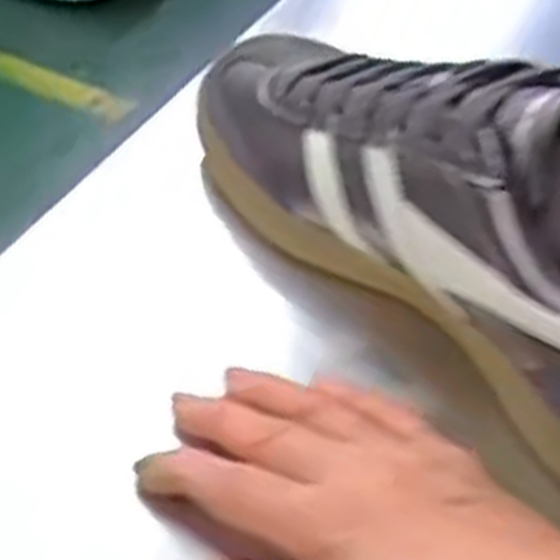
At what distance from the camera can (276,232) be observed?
0.50m

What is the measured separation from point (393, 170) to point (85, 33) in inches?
13.15

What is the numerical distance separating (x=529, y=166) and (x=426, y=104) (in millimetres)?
50

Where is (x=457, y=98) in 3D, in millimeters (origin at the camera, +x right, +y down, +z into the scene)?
(61, -63, 416)

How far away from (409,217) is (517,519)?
0.382 ft

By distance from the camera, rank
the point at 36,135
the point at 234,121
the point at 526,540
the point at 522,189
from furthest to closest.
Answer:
the point at 36,135 → the point at 234,121 → the point at 522,189 → the point at 526,540

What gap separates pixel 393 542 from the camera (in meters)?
0.35

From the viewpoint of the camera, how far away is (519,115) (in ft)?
1.33

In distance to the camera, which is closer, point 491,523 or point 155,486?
point 491,523

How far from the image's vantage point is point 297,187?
0.48 metres

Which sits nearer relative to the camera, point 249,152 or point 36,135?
point 249,152

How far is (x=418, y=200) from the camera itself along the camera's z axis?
1.394 ft

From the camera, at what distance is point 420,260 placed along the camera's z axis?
0.43m

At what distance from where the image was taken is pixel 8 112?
0.61 metres

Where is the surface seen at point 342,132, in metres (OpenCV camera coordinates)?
(0.023, -0.055, 0.451)

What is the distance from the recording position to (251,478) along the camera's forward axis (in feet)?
1.28

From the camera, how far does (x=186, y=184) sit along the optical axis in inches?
22.57

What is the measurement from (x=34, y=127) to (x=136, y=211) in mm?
71

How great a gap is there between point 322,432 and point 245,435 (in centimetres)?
2.7

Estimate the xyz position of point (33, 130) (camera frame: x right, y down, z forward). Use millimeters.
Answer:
(-125, -76, 611)

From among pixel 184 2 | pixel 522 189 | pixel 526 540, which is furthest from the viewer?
pixel 184 2

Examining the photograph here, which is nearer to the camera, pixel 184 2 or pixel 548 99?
pixel 548 99
